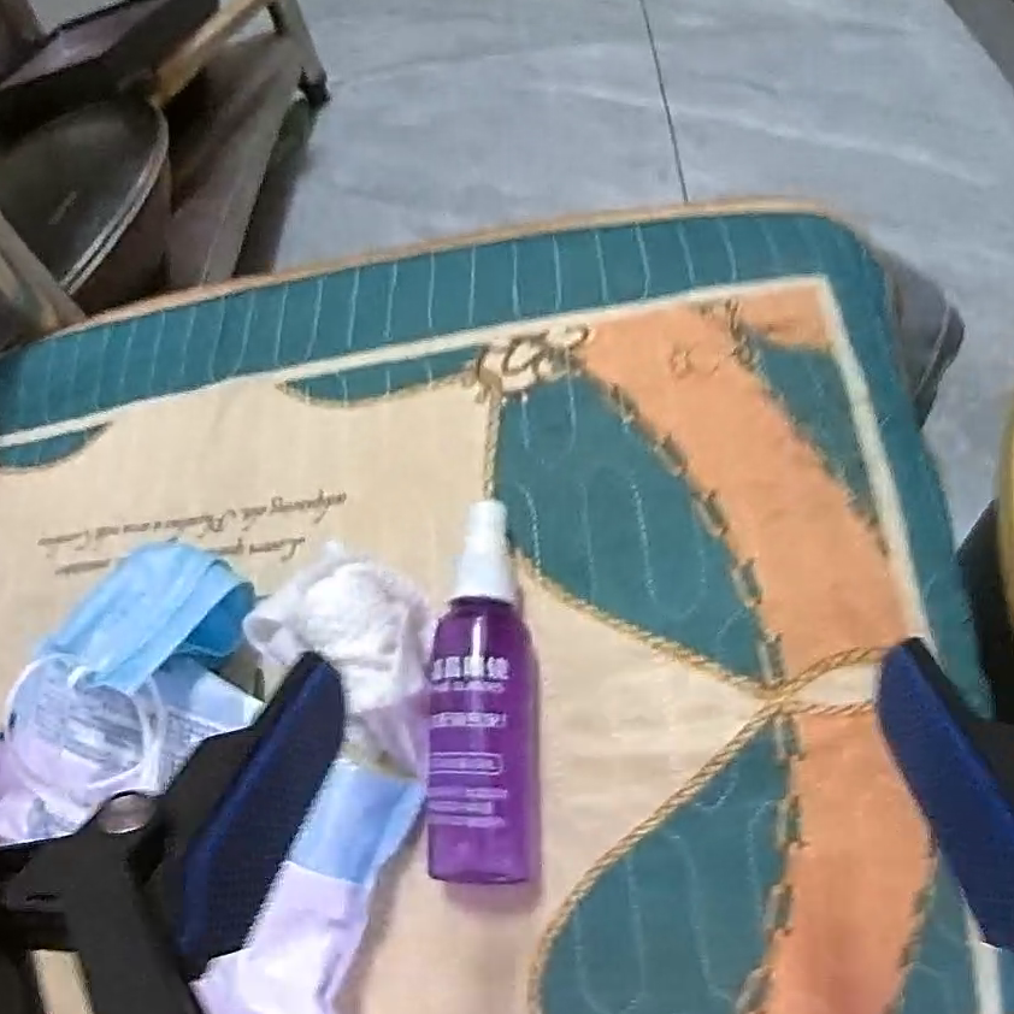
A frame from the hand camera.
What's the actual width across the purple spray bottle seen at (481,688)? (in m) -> Approximately 0.034 m.
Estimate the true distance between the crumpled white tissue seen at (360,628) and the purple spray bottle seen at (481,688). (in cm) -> Approximately 4.1 cm.
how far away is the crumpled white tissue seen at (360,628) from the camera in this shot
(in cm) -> 21.5 cm or so.
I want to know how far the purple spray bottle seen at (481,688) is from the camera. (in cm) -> 21.4 cm, roughly.
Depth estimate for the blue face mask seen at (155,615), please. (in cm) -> It's about 21.6 cm away.
